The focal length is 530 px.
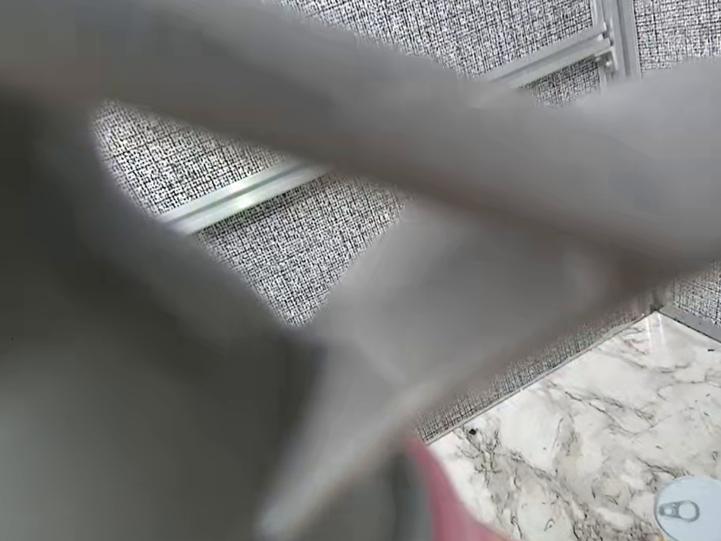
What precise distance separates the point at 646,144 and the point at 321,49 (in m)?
0.031

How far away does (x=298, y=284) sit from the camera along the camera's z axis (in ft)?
2.297

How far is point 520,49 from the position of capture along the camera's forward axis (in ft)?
2.268

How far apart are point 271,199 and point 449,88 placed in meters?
0.631

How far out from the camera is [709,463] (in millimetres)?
519

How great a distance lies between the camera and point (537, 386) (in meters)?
0.744

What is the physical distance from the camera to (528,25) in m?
0.687

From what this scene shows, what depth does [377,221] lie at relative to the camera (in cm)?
70.3

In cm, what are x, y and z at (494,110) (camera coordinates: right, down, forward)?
(1.2, -1.3, 4.8)

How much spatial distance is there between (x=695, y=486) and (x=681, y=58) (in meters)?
0.472

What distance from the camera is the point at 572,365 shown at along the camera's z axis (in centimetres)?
75.5

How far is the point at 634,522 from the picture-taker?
50.0 centimetres

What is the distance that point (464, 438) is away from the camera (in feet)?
2.340

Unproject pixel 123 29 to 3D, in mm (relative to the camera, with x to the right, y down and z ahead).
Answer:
(-16, -16, 42)

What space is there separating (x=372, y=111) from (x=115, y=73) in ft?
0.061

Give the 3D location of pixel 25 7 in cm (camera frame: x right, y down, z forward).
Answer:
(-2.3, -1.7, 4.3)
